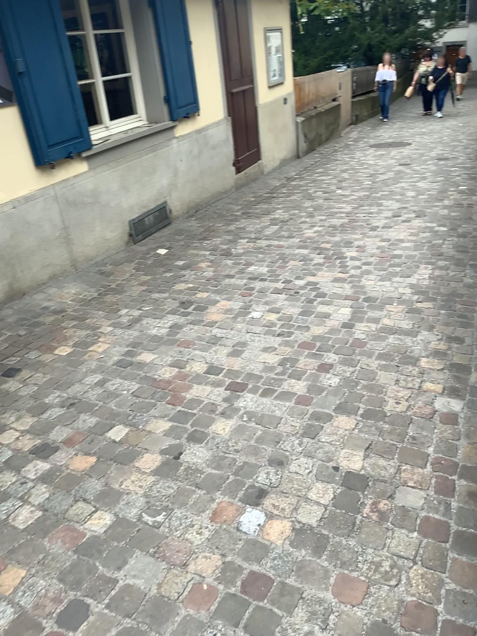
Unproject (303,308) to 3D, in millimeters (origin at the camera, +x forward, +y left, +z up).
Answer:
(3297, -409, 19)

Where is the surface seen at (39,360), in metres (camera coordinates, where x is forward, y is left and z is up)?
(2.94, 1.10, -0.27)

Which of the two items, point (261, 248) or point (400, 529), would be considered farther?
point (261, 248)

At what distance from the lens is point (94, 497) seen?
6.34 feet

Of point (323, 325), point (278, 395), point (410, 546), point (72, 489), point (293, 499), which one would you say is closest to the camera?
point (410, 546)

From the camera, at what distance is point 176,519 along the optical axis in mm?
1802

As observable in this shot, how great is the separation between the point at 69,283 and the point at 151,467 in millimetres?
2300

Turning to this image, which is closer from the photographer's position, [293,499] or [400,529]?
[400,529]

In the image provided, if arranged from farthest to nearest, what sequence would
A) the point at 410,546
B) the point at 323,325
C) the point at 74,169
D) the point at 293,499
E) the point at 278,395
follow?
1. the point at 74,169
2. the point at 323,325
3. the point at 278,395
4. the point at 293,499
5. the point at 410,546

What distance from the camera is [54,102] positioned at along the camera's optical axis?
3697 mm

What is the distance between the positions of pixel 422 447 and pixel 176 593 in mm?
1062

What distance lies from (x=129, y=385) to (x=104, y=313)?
965 mm

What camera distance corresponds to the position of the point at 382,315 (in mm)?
3111

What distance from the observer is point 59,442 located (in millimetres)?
2248

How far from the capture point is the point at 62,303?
3.65 m

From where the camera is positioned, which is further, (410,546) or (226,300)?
(226,300)

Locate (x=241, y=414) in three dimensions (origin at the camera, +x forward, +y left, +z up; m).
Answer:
(2.32, -0.02, -0.46)

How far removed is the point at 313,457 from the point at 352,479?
0.18 m

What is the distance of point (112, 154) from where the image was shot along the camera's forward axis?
452cm

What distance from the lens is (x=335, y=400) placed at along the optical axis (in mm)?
2359

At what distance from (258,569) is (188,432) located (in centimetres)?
75

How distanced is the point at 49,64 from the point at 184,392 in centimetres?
257

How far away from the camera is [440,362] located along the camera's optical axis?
260 cm
